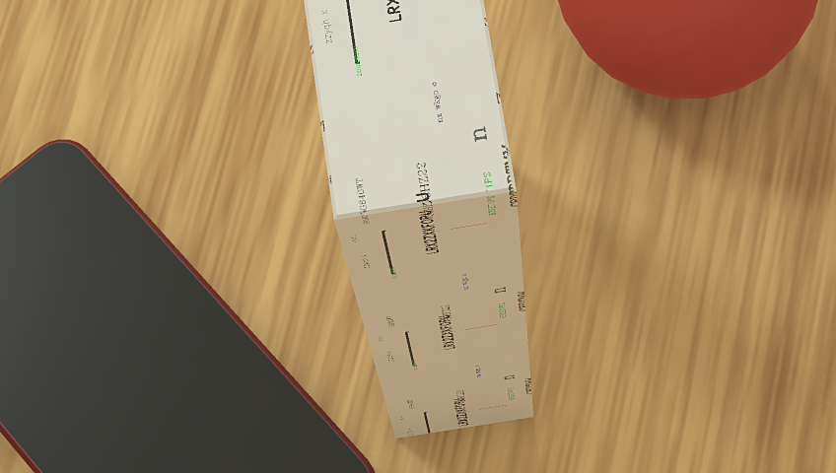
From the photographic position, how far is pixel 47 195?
683mm

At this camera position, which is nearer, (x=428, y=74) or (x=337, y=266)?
(x=428, y=74)

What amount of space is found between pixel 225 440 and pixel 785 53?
20.3 centimetres

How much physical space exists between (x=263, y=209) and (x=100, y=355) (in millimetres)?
69

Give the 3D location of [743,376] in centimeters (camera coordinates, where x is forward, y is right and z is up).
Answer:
(65.3, 9.7, -4.2)

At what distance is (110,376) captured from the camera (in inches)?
25.94

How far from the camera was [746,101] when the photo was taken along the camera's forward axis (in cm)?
68.7

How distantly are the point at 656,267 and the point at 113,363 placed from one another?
16.7 cm

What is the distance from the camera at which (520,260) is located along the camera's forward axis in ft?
1.749

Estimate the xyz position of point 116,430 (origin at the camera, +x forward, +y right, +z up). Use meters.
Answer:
(0.653, -0.090, -0.058)

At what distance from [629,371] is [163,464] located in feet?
0.464

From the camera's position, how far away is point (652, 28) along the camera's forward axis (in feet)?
2.077

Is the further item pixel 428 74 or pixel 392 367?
pixel 392 367

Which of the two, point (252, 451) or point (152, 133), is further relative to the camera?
point (152, 133)

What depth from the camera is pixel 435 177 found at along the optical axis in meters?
0.495

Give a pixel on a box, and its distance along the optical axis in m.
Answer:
[425, 206], 0.494 m

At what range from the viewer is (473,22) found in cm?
50.9

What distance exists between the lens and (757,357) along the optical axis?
65.5 centimetres
